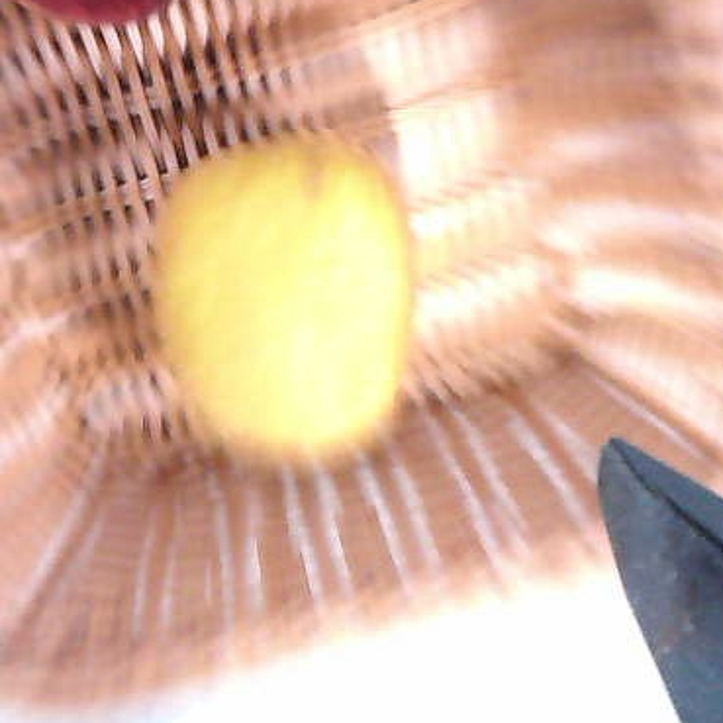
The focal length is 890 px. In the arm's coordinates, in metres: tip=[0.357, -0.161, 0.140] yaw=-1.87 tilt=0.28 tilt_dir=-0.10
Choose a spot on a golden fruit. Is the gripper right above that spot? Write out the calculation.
Golden fruit: at (283, 296)
Going straight down, the gripper lands at: (318, 376)
Gap right in the image ≈ -0.007 m
Gap up in the image ≈ 0.017 m
Image right, in the arm's axes = (cos(yaw), sin(yaw)) = (cos(-1.87), sin(-1.87)) = (-0.295, -0.956)
Image up, in the arm's axes = (-sin(yaw), cos(yaw)) = (0.956, -0.295)
Move = gap right * image right + gap up * image up = -0.007 * (-0.295, -0.956) + 0.017 * (0.956, -0.295) = (0.018, 0.002) m
New position = tip + move = (0.357, -0.161) + (0.018, 0.002) = (0.375, -0.159) m
Distance to move = sqrt(0.018^2 + 0.002^2) = 0.018 m
Lined up (within 0.02 m)? 0.018 < 0.02, so yes
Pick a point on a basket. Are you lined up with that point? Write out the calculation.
Basket: at (577, 179)
Going straight down, the gripper lands at: (318, 376)
Gap right in the image ≈ 0.057 m
Gap up in the image ≈ 0.040 m
Image right, in the arm's axes = (cos(yaw), sin(yaw)) = (cos(-1.87), sin(-1.87)) = (-0.295, -0.956)
Image up, in the arm's axes = (-sin(yaw), cos(yaw)) = (0.956, -0.295)
Move = gap right * image right + gap up * image up = 0.057 * (-0.295, -0.956) + 0.040 * (0.956, -0.295) = (0.021, -0.066) m
New position = tip + move = (0.357, -0.161) + (0.021, -0.066) = (0.378, -0.227) m
Distance to move = sqrt(0.021^2 + (-0.066)^2) = 0.069 m
Lined up (within 0.02 m)? 0.069 >= 0.02, so no
